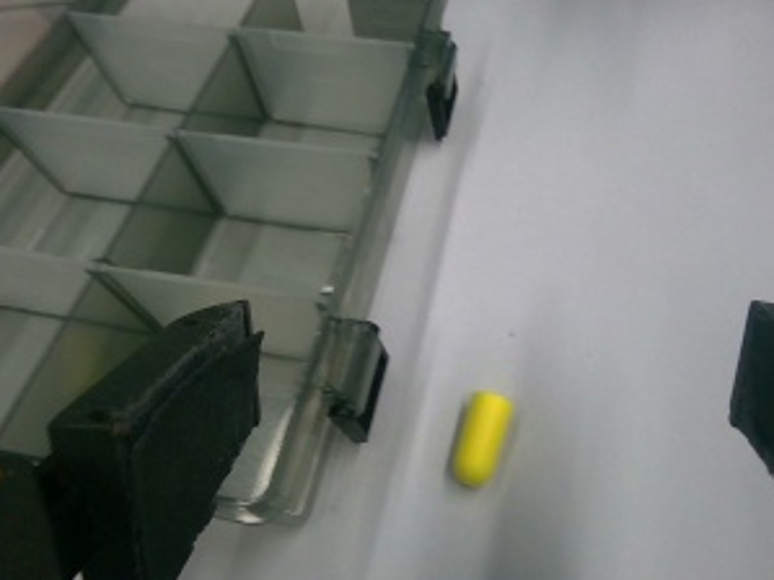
<question>What distance separates the capsule seen at x=482, y=438 from the camera? Round it.</question>
<answer>0.15 m</answer>
<question>Could you estimate how far the latch seen at x=358, y=376 is from the camera? Round it.</question>
<answer>0.14 m</answer>
<question>How much does the capsule seen at x=482, y=438 measure along its longest side? Round it.</question>
<answer>0.03 m</answer>
<question>Based on this photo, what's the distance between the latch seen at x=358, y=376 and the capsule seen at x=482, y=438? Round it.</question>
<answer>0.04 m</answer>
